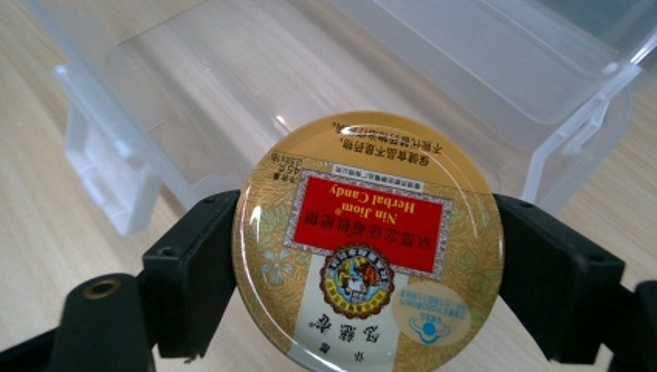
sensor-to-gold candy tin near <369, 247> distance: 7.8 centimeters
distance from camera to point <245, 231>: 8.1 centimeters
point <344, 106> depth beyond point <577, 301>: 20.7 centimeters
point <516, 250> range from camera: 8.1 centimeters
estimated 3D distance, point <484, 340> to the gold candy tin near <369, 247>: 17.2 centimeters
